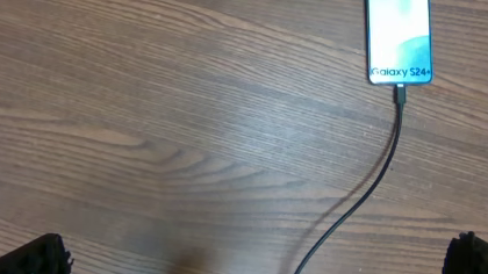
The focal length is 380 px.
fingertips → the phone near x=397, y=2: 41.9cm
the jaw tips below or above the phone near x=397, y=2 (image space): below
